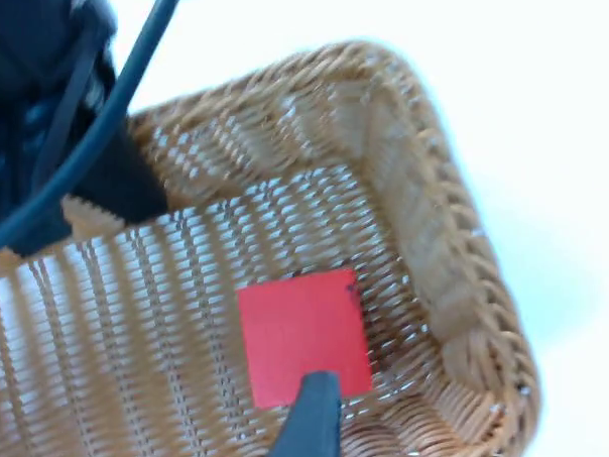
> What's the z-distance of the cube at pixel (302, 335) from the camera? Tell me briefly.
Depth: 29 cm.
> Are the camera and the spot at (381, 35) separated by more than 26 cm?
Yes
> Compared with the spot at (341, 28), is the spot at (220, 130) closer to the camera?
Yes
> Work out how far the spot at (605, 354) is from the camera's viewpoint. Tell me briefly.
Depth: 44 cm.
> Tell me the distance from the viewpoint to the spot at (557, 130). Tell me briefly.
50 cm, roughly.
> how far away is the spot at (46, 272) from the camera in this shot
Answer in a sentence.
That's 44 cm.
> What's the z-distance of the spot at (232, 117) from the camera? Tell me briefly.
Maybe 35 cm.
